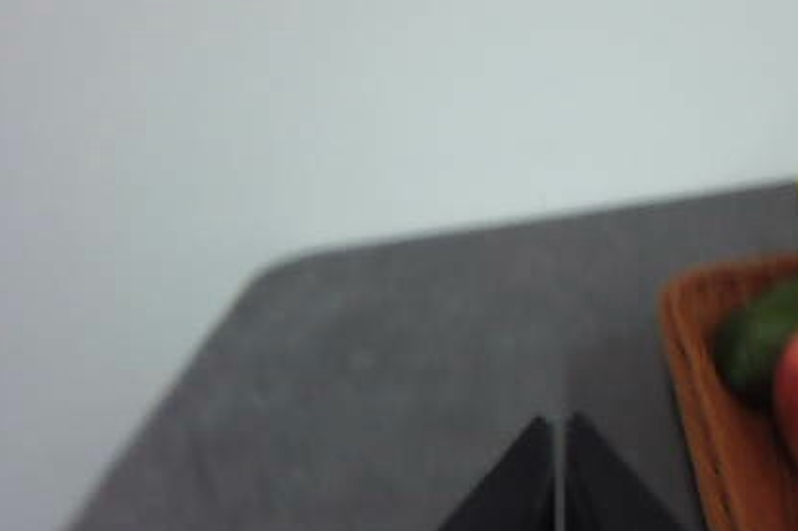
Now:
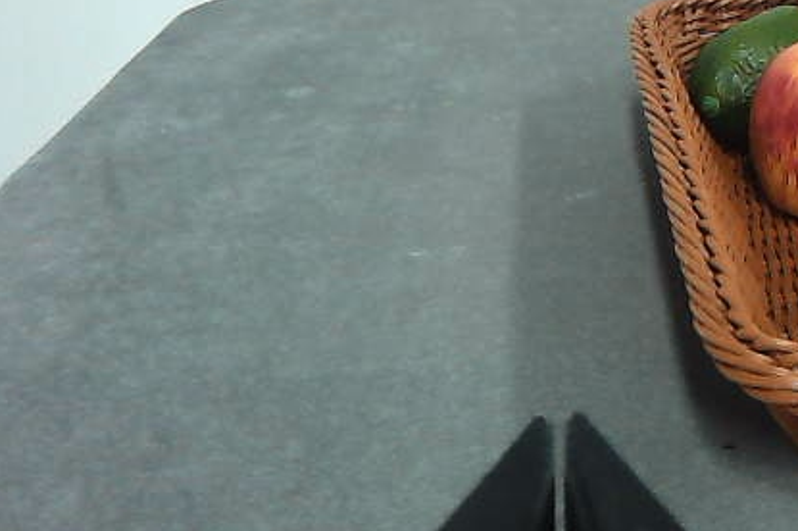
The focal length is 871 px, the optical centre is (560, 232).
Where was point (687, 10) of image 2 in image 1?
[708, 285]
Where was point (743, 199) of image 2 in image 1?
[774, 466]
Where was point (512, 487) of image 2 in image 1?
on the gripper
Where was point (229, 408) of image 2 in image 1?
out of view
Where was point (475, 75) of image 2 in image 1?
[521, 332]
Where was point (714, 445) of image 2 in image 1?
out of view
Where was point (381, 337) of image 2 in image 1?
out of view
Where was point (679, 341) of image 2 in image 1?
out of view
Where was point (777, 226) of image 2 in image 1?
out of view
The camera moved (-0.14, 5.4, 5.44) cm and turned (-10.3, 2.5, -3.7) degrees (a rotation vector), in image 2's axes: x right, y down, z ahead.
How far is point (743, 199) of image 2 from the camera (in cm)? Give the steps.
Same point in image 1: (774, 466)
Lens distortion: small
With the camera's turn undone = (774, 466) rotated by (10.3, -2.5, 3.7) degrees = (718, 314)
Shift in y = 314 - 199 = 115 px
Pixels from centre = 314 - 232 = 82 px
Depth = (focal length * move down - pixels from centre * move ahead) / shift = (871 * 5.4 - 82 * 5.44) / 115 = (4703.4 - 446.08) / 115 = 4257.32 / 115 = 37.0 cm
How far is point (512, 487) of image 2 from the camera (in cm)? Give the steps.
Same point in image 1: it moves with the camera, so can't triangulate
Estimated depth ≈ 9.9 cm
